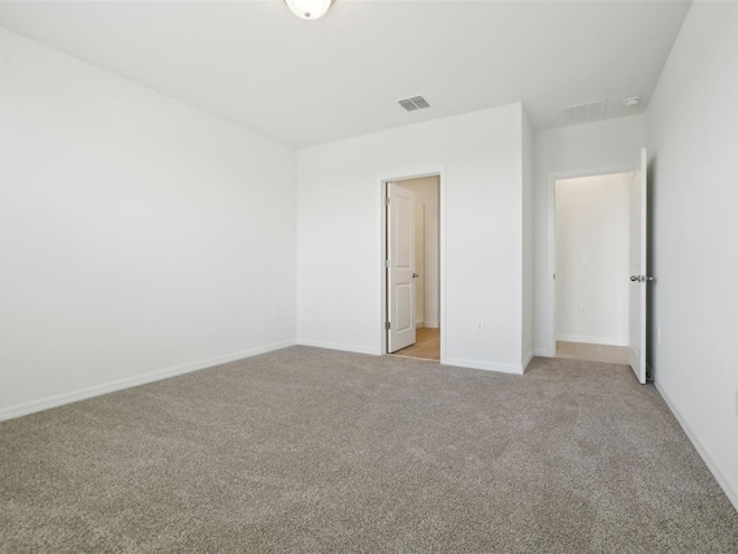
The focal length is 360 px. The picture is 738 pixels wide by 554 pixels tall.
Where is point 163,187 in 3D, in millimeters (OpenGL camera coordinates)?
(-1864, 808, -3347)

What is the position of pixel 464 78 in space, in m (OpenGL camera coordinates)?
(0.79, 1.63, -2.95)

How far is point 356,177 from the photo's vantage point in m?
4.31

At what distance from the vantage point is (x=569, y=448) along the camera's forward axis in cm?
192

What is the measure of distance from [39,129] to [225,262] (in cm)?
175

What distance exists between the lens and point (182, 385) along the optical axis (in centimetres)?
313

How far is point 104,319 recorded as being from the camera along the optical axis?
2.96 m

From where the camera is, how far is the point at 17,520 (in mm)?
1450

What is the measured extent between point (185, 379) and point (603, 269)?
16.6 feet

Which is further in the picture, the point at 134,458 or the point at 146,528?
the point at 134,458

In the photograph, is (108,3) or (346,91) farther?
(346,91)

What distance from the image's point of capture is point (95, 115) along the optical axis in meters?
2.89

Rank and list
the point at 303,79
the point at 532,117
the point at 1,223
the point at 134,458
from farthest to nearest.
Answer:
the point at 532,117, the point at 303,79, the point at 1,223, the point at 134,458

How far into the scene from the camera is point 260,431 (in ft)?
7.29

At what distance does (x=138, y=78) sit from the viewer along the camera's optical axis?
3.07 m

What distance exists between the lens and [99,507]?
1.52 metres

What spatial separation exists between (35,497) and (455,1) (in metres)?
3.25

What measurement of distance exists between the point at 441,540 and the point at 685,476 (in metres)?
1.26

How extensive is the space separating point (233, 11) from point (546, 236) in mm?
3557

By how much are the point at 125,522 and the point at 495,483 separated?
152cm

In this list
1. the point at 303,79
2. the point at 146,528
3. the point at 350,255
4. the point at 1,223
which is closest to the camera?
the point at 146,528

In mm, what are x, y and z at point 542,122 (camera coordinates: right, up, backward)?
(1865, 1649, -3808)

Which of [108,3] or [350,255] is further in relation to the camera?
[350,255]
